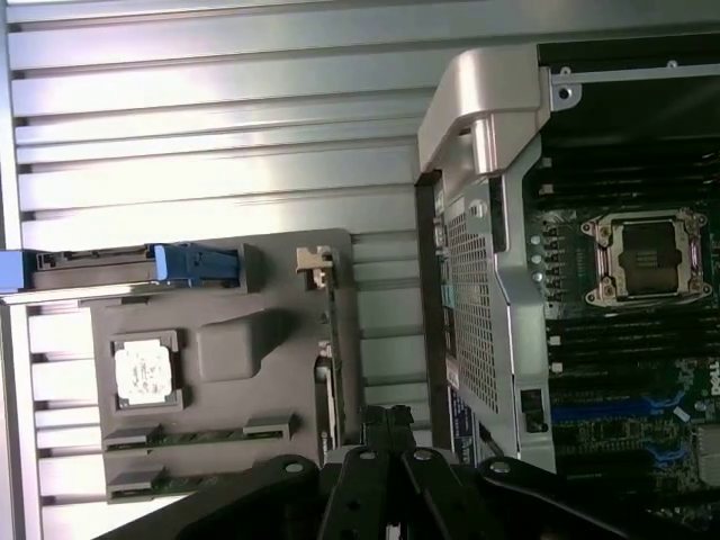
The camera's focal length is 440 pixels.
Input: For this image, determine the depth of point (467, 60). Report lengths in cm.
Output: 20.5cm.
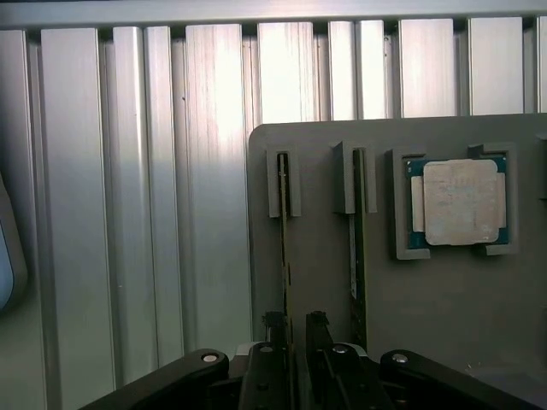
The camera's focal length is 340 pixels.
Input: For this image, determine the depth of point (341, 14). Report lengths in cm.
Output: 18.8cm.
